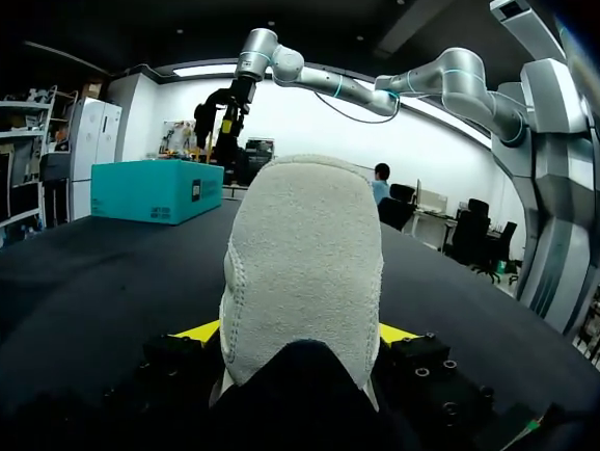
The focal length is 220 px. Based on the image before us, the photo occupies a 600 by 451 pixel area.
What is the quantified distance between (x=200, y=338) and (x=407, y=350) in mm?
81

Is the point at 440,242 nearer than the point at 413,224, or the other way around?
the point at 413,224

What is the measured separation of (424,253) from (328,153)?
284.4 cm

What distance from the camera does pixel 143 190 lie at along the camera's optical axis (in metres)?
0.388

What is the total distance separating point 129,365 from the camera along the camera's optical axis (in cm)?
8.4

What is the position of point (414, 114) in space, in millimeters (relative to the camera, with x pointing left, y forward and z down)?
(-1945, 3033, -1919)

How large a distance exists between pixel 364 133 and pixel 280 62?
2.871 metres

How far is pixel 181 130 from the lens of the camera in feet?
9.514

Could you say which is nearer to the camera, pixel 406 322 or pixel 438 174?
pixel 406 322

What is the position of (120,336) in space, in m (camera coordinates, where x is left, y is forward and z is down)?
(0.132, 0.104, 0.078)

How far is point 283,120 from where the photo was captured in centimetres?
295.8

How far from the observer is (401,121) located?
3.048 meters

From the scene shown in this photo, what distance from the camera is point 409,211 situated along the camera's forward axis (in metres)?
1.985

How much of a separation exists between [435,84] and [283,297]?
2.249 feet

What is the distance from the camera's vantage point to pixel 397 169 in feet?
10.468

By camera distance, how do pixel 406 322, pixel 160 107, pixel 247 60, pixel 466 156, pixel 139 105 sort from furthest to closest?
1. pixel 466 156
2. pixel 160 107
3. pixel 139 105
4. pixel 247 60
5. pixel 406 322

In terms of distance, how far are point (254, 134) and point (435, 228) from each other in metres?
3.252

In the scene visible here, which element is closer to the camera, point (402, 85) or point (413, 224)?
point (402, 85)

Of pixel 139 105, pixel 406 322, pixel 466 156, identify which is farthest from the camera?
pixel 466 156

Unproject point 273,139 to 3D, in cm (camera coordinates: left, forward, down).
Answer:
(34.6, 273.6, -113.7)

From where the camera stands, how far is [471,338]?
15.2cm

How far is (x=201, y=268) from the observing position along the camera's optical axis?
0.246m

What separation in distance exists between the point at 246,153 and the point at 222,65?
1.442 m
